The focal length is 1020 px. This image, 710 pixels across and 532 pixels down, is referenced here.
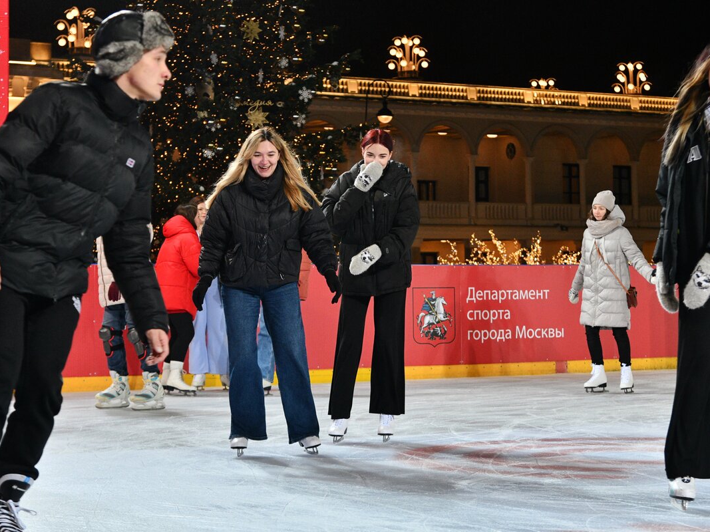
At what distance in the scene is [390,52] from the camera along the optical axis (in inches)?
1598

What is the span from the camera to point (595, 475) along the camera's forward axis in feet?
16.3

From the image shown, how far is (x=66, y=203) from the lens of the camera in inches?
130

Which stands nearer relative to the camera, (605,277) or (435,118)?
(605,277)

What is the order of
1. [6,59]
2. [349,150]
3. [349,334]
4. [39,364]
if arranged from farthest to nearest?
[349,150] → [6,59] → [349,334] → [39,364]

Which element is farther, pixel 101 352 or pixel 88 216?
pixel 101 352

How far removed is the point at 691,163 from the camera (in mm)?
4161

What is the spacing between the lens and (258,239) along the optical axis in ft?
18.4

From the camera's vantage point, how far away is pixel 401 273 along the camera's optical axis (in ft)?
20.7

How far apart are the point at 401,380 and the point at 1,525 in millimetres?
3471

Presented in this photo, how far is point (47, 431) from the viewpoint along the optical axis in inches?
137

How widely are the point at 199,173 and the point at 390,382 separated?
11.7 meters

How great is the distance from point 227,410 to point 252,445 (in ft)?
7.05

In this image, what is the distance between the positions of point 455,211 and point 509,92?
571cm

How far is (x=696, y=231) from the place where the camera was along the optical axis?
413 cm

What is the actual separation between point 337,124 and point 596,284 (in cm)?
3033

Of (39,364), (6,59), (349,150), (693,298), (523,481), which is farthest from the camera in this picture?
(349,150)

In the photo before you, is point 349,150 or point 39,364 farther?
point 349,150

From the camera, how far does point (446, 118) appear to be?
1660 inches

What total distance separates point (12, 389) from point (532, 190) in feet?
139

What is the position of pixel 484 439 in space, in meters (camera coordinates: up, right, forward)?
(-1.08, 0.80, 6.37)

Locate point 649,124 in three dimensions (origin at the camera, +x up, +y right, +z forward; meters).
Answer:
(6.26, 13.06, 45.41)

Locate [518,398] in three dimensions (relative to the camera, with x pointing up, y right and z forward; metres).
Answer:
(-1.20, 1.48, 9.31)
